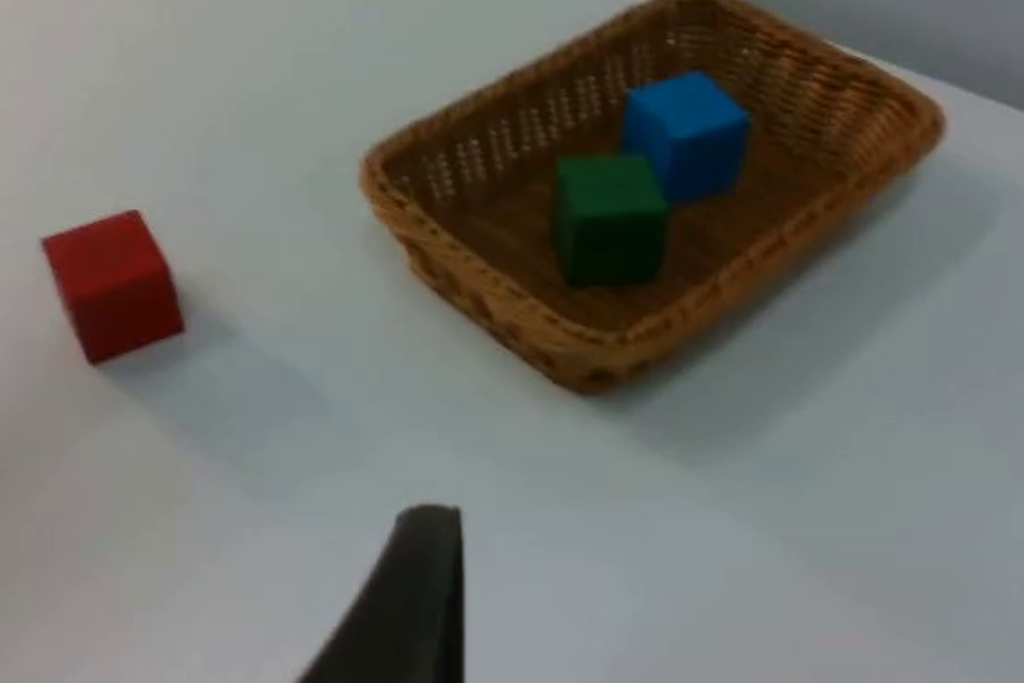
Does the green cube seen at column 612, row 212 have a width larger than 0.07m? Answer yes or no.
No
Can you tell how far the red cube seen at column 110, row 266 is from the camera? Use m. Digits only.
0.532
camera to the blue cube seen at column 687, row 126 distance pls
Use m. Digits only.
0.598
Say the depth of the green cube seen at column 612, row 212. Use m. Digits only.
0.545
